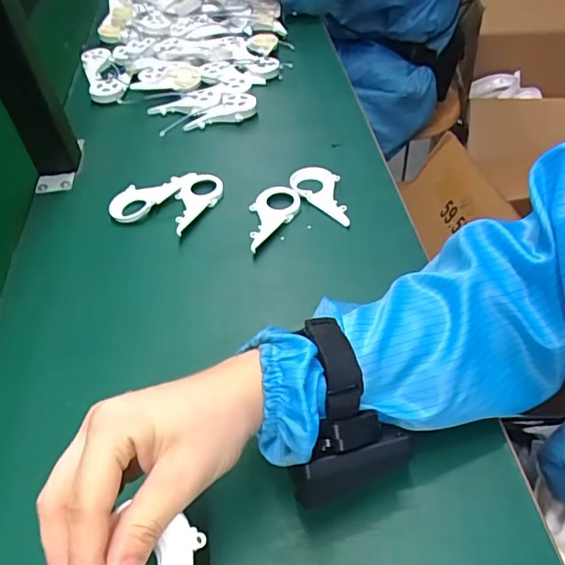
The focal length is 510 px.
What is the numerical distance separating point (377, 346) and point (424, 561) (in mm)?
127

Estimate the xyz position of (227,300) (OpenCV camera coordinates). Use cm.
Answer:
(-4.7, 1.6, 44.2)

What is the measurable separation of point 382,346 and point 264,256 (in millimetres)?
195

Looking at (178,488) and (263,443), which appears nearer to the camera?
(178,488)

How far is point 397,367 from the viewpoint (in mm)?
309

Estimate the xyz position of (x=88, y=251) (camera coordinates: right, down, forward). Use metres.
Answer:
(-0.190, -0.030, 0.504)

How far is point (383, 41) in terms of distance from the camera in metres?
1.029

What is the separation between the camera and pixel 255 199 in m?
0.529

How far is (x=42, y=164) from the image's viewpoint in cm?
57.4

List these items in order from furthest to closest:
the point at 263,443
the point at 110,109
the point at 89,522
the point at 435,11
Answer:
the point at 435,11 → the point at 110,109 → the point at 263,443 → the point at 89,522

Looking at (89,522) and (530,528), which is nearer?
(89,522)

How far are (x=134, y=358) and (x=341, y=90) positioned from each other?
476 millimetres

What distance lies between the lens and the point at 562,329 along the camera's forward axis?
31.4 centimetres

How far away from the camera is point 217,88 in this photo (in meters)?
0.667

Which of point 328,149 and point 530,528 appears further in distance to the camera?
point 328,149

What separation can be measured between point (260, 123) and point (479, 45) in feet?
3.208

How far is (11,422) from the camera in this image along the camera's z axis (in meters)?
0.384

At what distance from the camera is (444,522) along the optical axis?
1.013 ft

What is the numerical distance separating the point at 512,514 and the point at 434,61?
1.029 m

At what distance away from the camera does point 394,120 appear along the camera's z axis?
111.5 centimetres

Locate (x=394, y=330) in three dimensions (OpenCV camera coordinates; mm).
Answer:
(68, 29, 313)

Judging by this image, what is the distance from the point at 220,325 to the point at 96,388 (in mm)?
107

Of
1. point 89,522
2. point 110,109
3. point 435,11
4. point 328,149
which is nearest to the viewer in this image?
point 89,522
